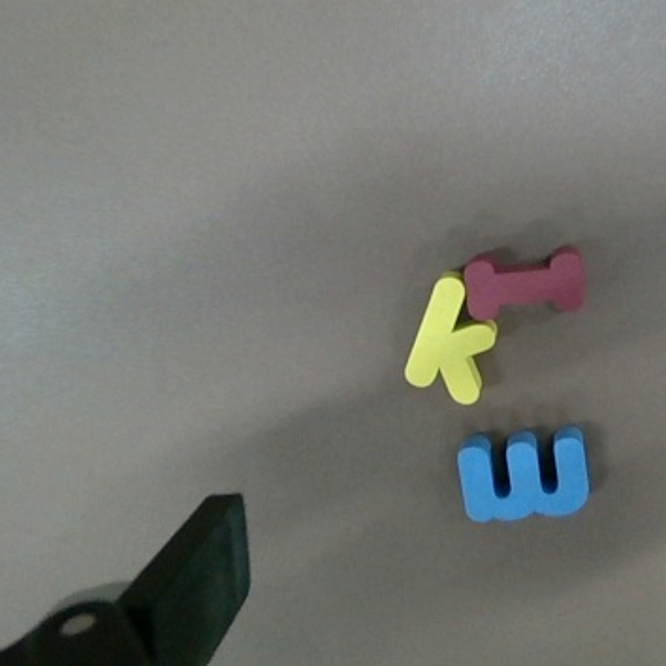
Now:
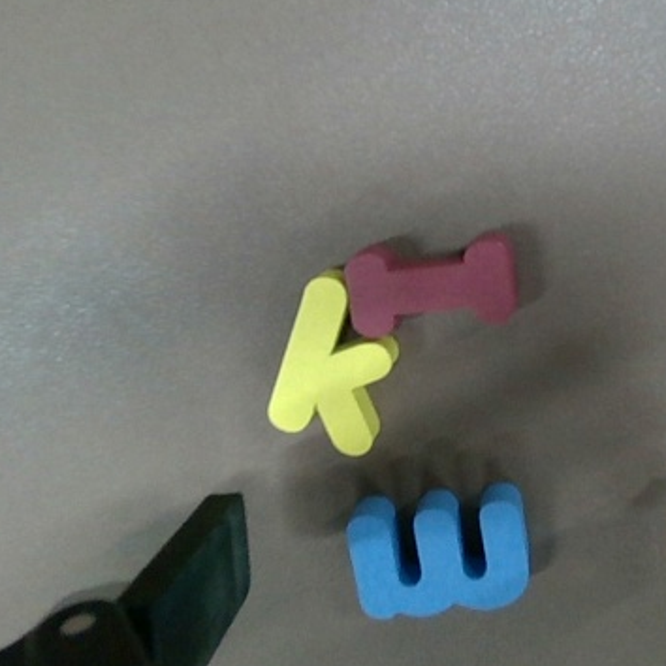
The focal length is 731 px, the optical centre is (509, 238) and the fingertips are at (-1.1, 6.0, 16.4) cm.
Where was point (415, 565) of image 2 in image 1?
[506, 484]
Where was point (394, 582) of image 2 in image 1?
[490, 495]
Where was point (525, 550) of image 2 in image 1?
[586, 475]
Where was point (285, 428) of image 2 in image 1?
[416, 384]
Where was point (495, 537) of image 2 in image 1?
[565, 465]
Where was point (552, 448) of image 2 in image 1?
[607, 402]
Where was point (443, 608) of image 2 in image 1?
[525, 514]
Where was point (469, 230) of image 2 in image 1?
[552, 244]
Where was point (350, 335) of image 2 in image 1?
[466, 318]
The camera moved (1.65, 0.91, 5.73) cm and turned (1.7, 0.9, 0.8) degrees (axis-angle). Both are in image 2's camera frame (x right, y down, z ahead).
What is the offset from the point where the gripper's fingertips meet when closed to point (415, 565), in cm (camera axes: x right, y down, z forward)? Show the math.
Same point in image 1: (506, 484)
Lens distortion: small
Corrected for the turn = (506, 484) rotated by (-1.7, -0.9, -0.8) degrees = (498, 509)
Shift in x = 498 - 415 = 83 px
Pixels from centre = 498 - 509 = -11 px
Depth = (focal length · move right - pixels from centre · move ahead) / shift = (731 · 1.65 - (-11) · 5.73) / 83 = (1206.15 - (-63.03)) / 83 = 1269.18 / 83 = 15.3 cm
Right of the camera = (x - centre x) · depth / focal length = (415 - 509) · 15.3 / 731 = -2.0 cm
Down from the camera = (y - centre y) · depth / focal length = (565 - 238) · 15.3 / 731 = 6.8 cm
Offset = (right, down, depth) - fingertips = (-2.0, 6.8, 15.3) - (-1.1, 6.0, 16.4) = (-0.9, 0.8, -1.1) cm
Is that point where the fingertips would close? yes
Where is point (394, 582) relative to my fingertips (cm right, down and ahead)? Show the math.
Same point in image 1: (490, 495)
Lens distortion: small
Corrected for the turn = (490, 495) rotated by (-1.7, -0.9, -0.8) degrees = (482, 520)
Shift in x = 482 - 394 = 88 px
Pixels from centre = 482 - 509 = -27 px
Depth = (focal length · move right - pixels from centre · move ahead) / shift = (731 · 1.65 - (-27) · 5.73) / 88 = (1206.15 - (-154.71)) / 88 = 1360.86 / 88 = 15.5 cm
Right of the camera = (x - centre x) · depth / focal length = (394 - 509) · 15.5 / 731 = -2.4 cm
Down from the camera = (y - centre y) · depth / focal length = (582 - 238) · 15.5 / 731 = 7.3 cm
Offset = (right, down, depth) - fingertips = (-2.4, 7.3, 15.5) - (-1.1, 6.0, 16.4) = (-1.3, 1.3, -0.9) cm
Is that point where the fingertips would close? maybe
